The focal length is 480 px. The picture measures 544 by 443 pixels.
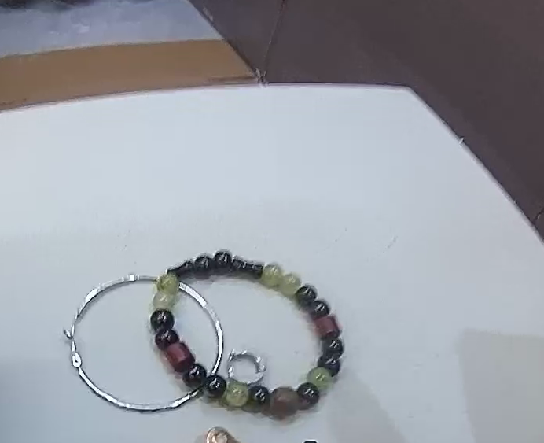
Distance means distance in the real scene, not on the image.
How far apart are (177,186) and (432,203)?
132 millimetres

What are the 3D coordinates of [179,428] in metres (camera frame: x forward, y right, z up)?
(0.134, -0.028, -0.062)

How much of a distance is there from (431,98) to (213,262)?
681mm

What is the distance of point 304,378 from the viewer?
159mm

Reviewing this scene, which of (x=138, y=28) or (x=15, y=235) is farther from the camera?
(x=138, y=28)

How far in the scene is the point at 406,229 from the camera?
0.227 metres

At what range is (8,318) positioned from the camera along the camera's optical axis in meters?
0.144

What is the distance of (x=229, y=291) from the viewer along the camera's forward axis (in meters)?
0.176

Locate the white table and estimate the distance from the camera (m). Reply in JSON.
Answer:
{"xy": [395, 234], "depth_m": 0.223}

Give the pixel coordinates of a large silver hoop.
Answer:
[148, 344]

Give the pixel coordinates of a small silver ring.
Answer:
(242, 367)

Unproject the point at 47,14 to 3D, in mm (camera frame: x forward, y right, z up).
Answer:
(1314, -673, 692)

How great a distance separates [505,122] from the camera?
635mm

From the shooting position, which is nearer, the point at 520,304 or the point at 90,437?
the point at 90,437

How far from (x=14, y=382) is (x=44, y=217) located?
71mm

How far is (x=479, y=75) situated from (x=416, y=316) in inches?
23.43

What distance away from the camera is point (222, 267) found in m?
0.179

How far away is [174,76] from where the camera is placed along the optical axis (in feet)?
3.794

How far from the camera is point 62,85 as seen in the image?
3.417 ft

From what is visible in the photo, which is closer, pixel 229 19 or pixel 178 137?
pixel 178 137
